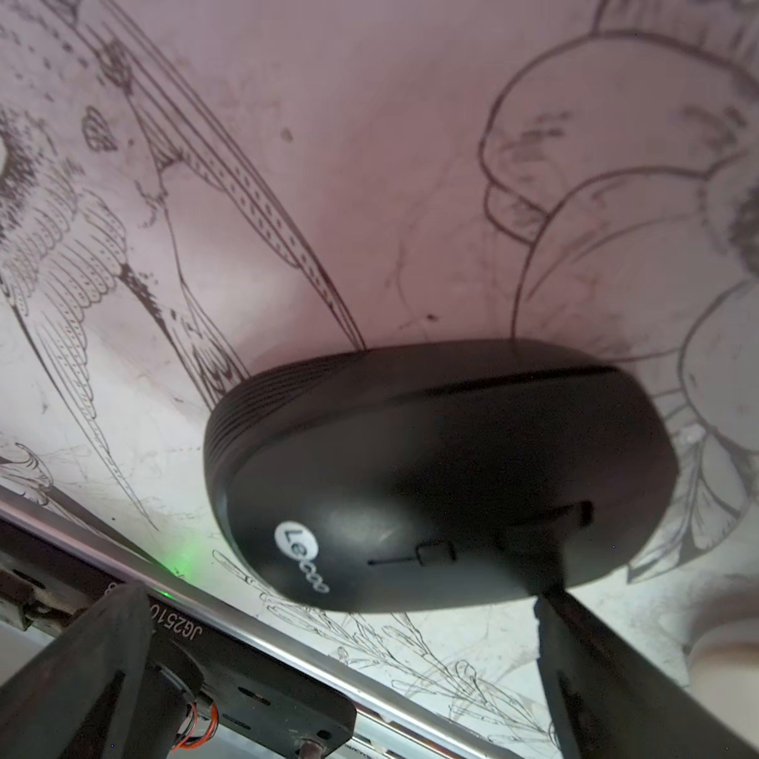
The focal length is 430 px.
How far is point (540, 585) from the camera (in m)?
0.089
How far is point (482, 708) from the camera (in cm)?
16.1
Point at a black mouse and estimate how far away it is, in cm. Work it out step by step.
Pixel: (436, 475)
Opposite edges: (210, 497), (673, 452)
Size in pixels = √((673 - 210)² + (497 - 452)²) = 465 px
Physical size ≈ 9.1 cm
Depth = focal length · physical size / size in pixels = 430 · 9.1 / 465 = 8.4 cm
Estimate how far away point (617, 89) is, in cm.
6.1
